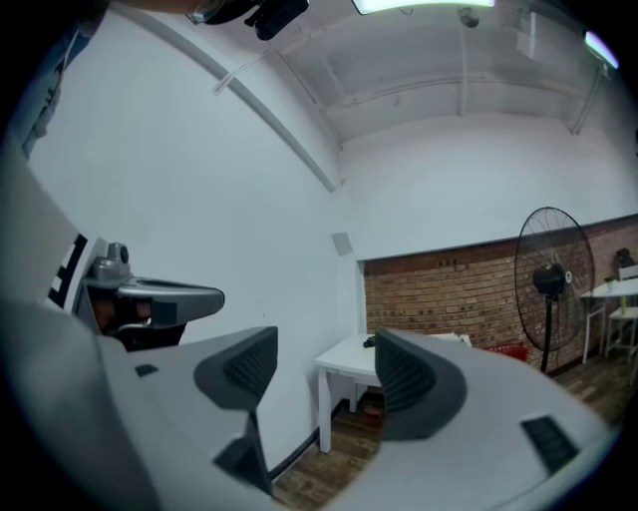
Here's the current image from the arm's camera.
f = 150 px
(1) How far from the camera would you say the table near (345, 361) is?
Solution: Around 686 mm.
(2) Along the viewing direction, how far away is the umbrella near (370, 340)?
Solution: Around 870 mm.
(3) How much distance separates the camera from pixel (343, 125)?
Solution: Around 1638 mm.
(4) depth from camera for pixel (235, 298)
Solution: Around 516 mm.
